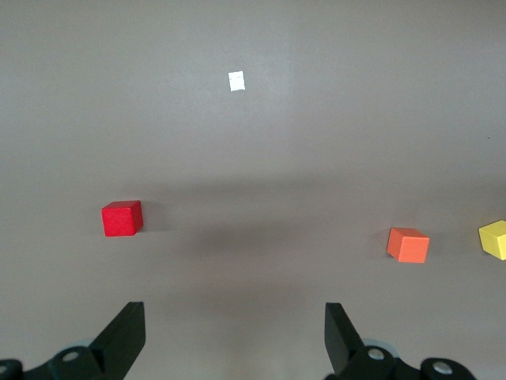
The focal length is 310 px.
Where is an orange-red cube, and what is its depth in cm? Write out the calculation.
Position in the image: (408, 245)
Edge pixels: (404, 261), (411, 229)
Size in the image = sqrt((411 - 404)^2 + (261 - 229)^2) = 33 px
Actual size: about 6.3 cm
Distance from the camera = focal length * actual size / size in the image = 310 * 6.3 / 33 = 59.2 cm
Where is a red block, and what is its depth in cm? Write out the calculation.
Position in the image: (122, 217)
Edge pixels: (103, 219), (142, 217)
Size in the image = sqrt((142 - 103)^2 + (219 - 217)^2) = 39 px
Actual size: about 6.2 cm
Distance from the camera = focal length * actual size / size in the image = 310 * 6.2 / 39 = 49.3 cm
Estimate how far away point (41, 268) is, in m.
0.564
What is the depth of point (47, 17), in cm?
47.9
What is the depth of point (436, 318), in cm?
62.9
